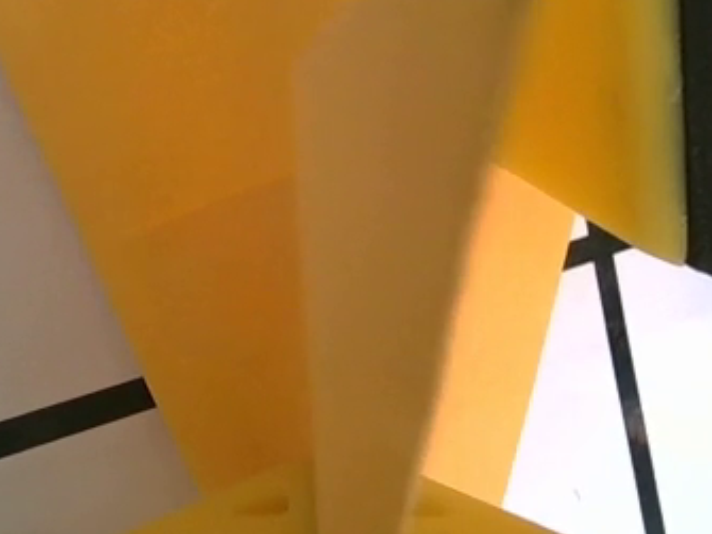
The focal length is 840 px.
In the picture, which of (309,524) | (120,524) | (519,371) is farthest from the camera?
(519,371)

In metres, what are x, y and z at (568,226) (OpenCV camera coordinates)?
(0.031, -0.006, 0.124)

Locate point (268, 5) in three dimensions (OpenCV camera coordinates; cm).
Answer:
(-1.1, -3.3, 10.4)

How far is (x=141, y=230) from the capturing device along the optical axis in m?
0.098

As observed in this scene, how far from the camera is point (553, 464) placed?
0.128m

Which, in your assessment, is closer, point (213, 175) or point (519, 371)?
point (213, 175)

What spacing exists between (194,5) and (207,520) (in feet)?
0.194

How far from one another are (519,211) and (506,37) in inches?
0.99

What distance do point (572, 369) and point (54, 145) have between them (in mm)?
80

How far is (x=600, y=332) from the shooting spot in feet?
0.428

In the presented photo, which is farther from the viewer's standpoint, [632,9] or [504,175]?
[504,175]

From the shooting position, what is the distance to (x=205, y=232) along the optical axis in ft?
0.334

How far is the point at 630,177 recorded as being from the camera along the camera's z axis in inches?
3.35

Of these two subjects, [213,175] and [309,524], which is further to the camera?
[213,175]

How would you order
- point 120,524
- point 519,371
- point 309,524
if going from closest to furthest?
point 309,524 → point 120,524 → point 519,371

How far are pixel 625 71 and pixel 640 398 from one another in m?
0.068

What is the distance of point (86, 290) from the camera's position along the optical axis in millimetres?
96

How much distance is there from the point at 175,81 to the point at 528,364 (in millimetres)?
64

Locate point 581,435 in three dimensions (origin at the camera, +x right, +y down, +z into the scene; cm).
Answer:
(3.4, 2.5, 13.0)

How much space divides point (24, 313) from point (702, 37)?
2.99 inches

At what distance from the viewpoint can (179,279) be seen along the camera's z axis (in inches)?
3.97

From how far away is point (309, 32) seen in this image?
0.106 metres

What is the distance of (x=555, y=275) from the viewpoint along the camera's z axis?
0.406ft
